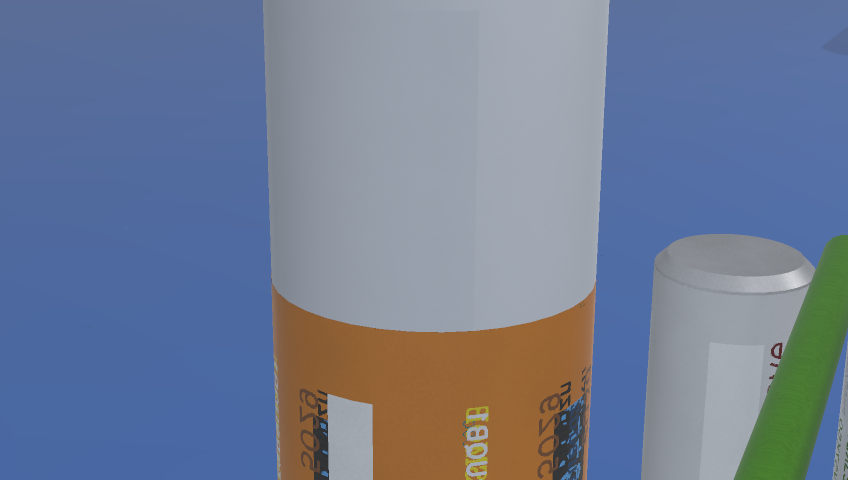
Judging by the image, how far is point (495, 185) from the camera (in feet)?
1.03

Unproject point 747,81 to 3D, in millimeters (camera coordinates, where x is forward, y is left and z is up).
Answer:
(1425, -346, 170)

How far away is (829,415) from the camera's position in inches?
25.11

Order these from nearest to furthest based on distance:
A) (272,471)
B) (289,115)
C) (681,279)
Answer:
(289,115)
(681,279)
(272,471)

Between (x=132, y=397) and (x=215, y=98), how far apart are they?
711mm

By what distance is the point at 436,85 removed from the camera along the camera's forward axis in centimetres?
30.3

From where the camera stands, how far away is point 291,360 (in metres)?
0.34

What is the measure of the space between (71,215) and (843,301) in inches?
29.00

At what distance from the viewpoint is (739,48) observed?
162.3 centimetres

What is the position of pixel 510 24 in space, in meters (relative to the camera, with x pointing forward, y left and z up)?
(0.302, -0.020, 0.049)

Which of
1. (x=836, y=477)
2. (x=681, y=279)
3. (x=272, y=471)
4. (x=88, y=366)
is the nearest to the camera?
(x=681, y=279)

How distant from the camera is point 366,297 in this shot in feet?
1.06

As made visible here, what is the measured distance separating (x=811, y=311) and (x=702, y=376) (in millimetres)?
155

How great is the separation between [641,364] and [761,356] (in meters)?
0.27

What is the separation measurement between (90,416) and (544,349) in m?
0.36

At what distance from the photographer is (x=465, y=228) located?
0.31 metres

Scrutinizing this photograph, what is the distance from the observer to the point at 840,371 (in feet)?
2.26

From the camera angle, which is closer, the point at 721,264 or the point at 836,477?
the point at 721,264

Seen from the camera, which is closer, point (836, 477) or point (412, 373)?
point (412, 373)

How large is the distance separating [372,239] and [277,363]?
0.191 feet

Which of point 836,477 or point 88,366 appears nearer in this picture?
point 836,477

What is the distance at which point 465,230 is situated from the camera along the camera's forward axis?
1.031ft

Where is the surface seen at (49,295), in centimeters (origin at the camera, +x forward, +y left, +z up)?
(78.9, 22.2, -3.3)
